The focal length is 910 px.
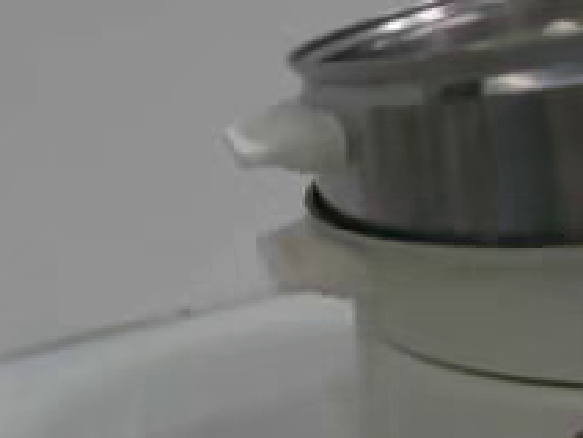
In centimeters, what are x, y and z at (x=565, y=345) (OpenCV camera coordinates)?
(9.6, 4.7, 35.9)

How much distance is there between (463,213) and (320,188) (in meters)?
0.102

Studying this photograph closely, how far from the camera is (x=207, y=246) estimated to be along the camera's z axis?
2.527 feet

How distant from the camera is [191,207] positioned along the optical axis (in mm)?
760

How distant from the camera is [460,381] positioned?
0.390m

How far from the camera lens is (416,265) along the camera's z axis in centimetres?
38.2

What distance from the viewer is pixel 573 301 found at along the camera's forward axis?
0.350 meters

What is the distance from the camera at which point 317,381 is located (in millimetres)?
616

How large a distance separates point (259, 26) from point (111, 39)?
118 mm

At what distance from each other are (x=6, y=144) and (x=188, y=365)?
233 millimetres

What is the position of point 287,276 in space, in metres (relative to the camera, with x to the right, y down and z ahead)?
(-0.004, 0.027, 0.439)

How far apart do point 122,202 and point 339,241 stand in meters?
0.365

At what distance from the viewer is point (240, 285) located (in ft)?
2.573

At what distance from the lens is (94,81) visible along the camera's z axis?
0.719 m

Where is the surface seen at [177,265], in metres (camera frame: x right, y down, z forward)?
(-0.098, 0.040, 0.769)

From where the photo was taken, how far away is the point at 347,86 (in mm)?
382
